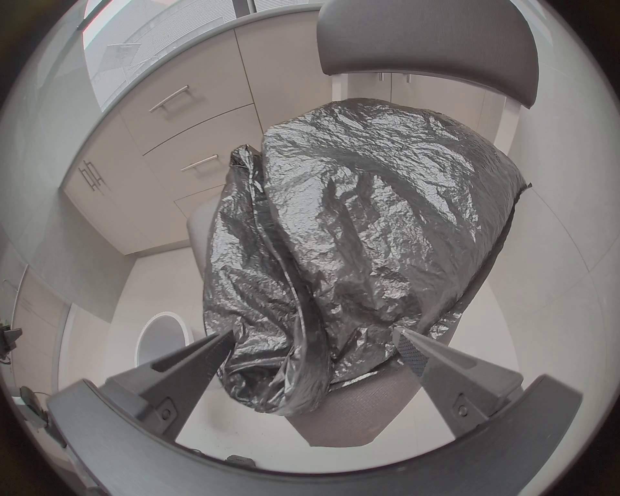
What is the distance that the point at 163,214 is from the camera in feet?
1.95

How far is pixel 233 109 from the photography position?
35.1 cm

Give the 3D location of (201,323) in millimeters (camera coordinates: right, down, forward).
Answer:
(-440, 306, 571)

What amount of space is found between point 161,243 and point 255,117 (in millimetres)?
821

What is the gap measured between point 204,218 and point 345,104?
282 millimetres

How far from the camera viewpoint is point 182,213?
60.4 centimetres

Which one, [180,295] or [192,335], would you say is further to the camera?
[180,295]

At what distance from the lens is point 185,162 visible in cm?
44.2

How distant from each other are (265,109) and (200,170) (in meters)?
0.30

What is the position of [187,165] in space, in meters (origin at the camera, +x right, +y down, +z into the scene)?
(-0.413, -0.277, 0.454)

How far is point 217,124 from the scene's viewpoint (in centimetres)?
37.1

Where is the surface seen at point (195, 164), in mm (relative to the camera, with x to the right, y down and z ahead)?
(-370, -270, 442)

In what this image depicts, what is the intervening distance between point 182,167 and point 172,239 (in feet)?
1.48

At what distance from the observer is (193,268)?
2.474ft

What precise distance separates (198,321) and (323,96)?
2.892 ft

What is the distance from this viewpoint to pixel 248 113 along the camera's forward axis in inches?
14.33

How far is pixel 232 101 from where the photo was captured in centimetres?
32.9

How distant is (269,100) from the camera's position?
344 millimetres

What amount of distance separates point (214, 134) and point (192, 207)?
325mm
